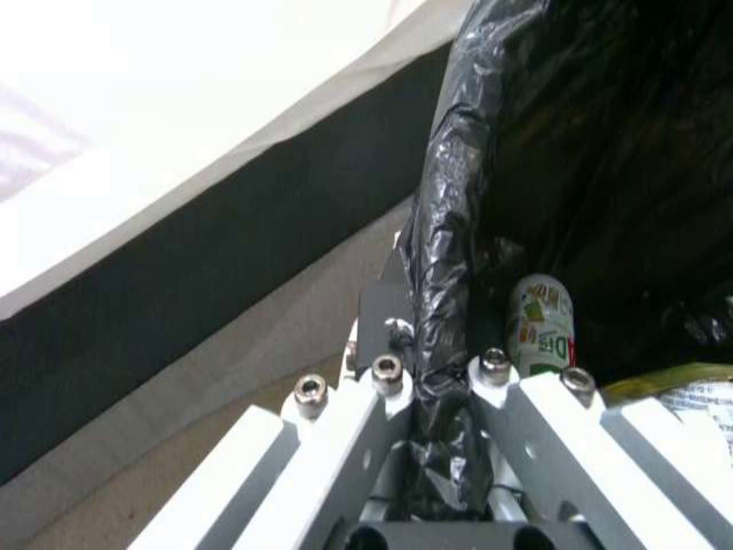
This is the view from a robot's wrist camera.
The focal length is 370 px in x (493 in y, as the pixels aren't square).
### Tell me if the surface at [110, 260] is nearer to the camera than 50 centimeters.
yep

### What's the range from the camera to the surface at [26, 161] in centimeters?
20.3

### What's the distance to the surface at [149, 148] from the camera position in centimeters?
23.5

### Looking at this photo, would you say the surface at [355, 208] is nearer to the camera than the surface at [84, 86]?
nope

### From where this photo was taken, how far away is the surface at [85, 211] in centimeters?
23.0

